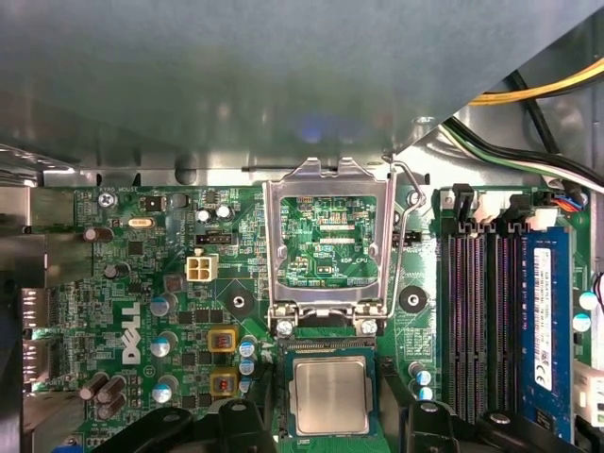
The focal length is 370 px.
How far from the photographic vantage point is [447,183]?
17.1 centimetres

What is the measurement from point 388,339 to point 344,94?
0.117 m

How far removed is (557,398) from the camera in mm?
136

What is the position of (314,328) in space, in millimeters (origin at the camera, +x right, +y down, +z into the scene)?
(5, 42, 161)

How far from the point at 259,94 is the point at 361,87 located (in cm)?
2.1

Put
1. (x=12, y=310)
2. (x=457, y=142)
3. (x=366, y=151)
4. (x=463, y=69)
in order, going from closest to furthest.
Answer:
(x=463, y=69) → (x=12, y=310) → (x=366, y=151) → (x=457, y=142)

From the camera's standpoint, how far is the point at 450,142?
0.560 ft

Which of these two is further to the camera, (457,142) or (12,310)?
(457,142)

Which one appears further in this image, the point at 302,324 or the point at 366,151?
the point at 302,324

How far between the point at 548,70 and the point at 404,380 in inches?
6.25

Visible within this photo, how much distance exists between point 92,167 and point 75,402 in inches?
3.88

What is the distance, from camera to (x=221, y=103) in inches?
3.20

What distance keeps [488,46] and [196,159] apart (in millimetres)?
111

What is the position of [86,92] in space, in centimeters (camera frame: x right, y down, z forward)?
(-4.4, -2.8, 7.5)

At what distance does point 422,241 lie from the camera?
0.163m

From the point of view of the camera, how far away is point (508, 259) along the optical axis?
0.157m

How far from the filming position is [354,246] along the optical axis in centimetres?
16.2

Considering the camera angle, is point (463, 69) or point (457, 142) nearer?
point (463, 69)

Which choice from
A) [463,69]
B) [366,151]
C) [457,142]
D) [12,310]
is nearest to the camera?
[463,69]

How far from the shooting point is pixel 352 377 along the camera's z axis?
0.504 ft

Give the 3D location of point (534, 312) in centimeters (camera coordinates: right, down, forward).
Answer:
(9.4, 3.3, 14.9)

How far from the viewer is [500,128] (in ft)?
0.569
